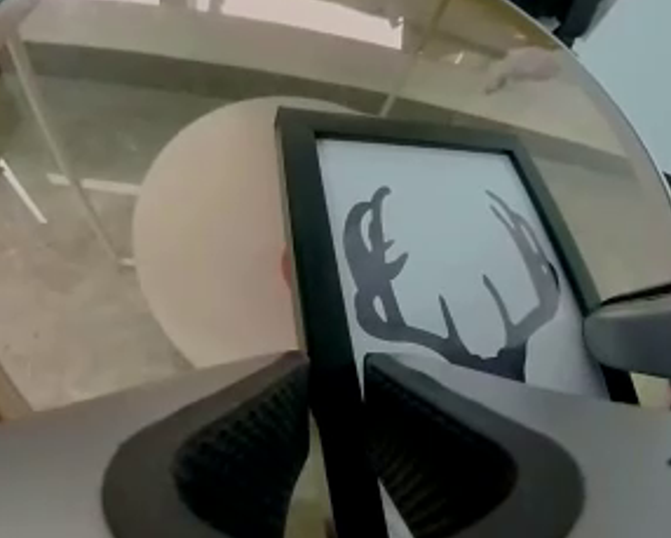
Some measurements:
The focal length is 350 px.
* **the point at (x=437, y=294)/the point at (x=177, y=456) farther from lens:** the point at (x=437, y=294)
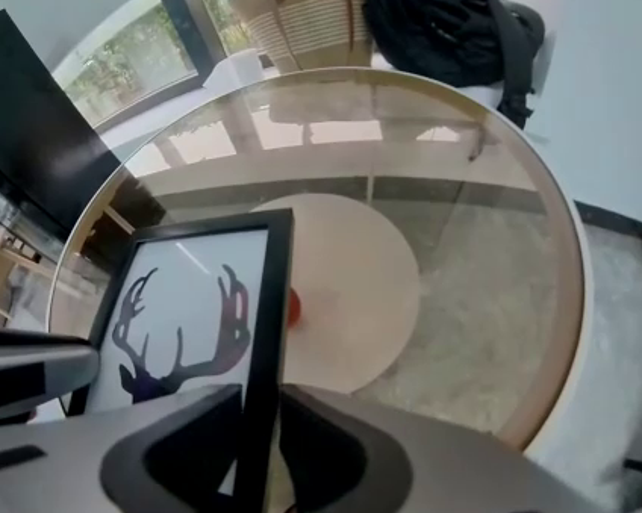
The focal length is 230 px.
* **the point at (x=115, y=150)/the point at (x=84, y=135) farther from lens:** the point at (x=115, y=150)
